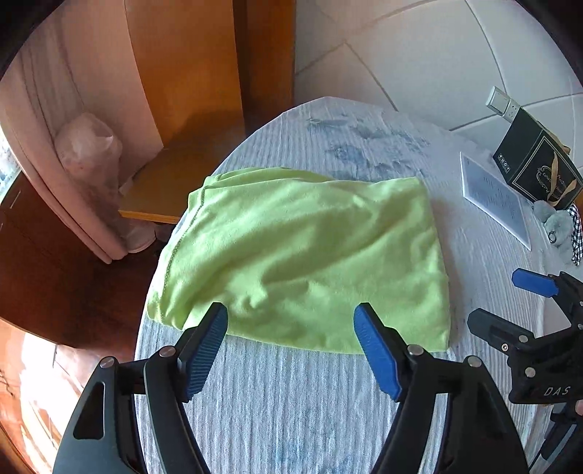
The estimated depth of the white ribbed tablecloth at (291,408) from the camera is 15.2 cm.
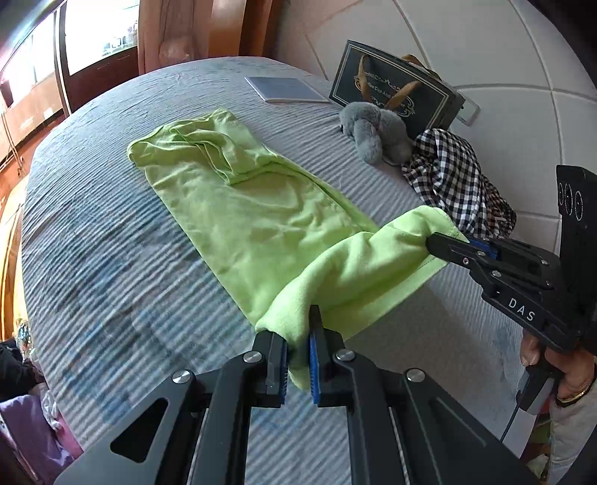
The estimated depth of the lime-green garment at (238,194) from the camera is 27.1 cm.
